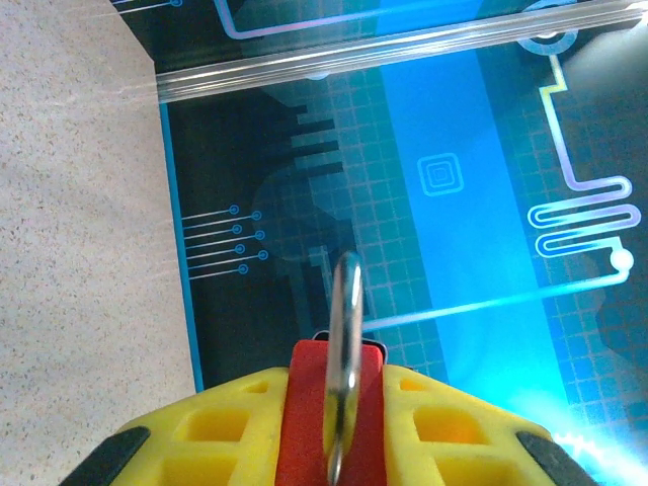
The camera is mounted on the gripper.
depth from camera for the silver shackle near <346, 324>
66 millimetres.
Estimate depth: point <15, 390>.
270 millimetres.
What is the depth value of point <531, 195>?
710 millimetres.
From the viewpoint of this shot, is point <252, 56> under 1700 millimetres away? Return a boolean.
True
